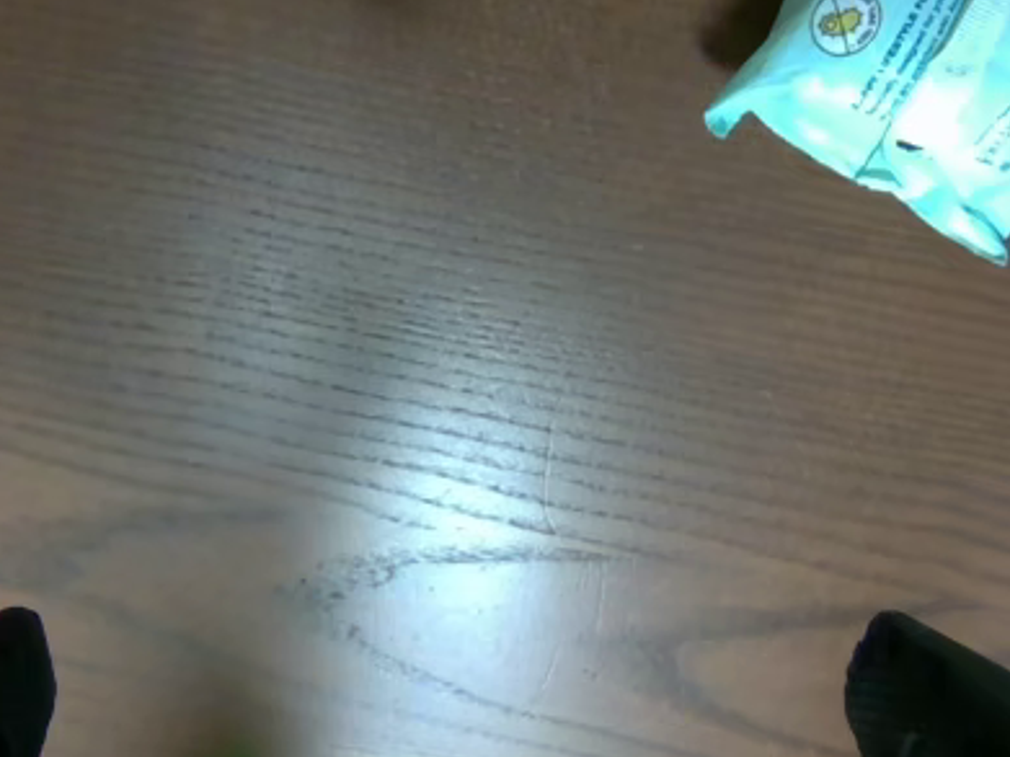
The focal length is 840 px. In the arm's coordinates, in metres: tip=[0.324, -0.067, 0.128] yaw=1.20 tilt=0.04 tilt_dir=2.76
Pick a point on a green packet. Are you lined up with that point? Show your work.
Green packet: pixel (972, 3)
Going straight down, the gripper lands at: (439, 277)
Error right in the picture ~ 0.103 m
Error up in the picture ~ 0.070 m
Picture right, in the arm's axes = (cos(yaw), sin(yaw)) = (cos(1.20), sin(1.20)) = (0.362, 0.932)
Picture up, in the arm's axes = (-sin(yaw), cos(yaw)) = (-0.932, 0.362)
Move = error right * picture right + error up * picture up = 0.103 * (0.362, 0.932) + 0.070 * (-0.932, 0.362) = (-0.028, 0.121) m
New position = tip + move = (0.324, -0.067) + (-0.028, 0.121) = (0.296, 0.054) m
Length of the move = sqrt((-0.028)**2 + 0.121**2) = 0.124 m
Lined up (within 0.02 m)? 0.124 >= 0.02, so no
